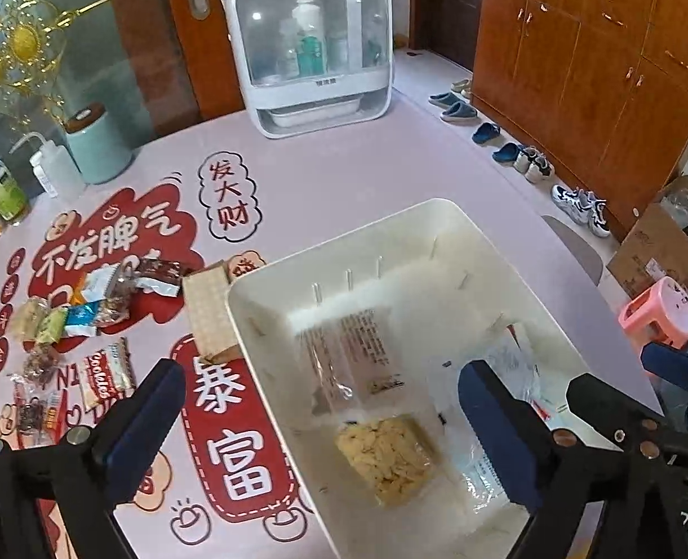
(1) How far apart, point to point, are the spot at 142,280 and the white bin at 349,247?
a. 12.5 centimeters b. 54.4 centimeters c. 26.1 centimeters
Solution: c
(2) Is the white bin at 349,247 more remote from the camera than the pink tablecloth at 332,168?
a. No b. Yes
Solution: a
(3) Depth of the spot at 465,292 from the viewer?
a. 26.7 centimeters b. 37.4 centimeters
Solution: b
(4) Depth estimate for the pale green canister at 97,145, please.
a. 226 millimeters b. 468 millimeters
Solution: b
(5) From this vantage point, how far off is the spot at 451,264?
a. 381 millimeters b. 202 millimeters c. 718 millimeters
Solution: a
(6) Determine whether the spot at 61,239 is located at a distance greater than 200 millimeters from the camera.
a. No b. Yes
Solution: b
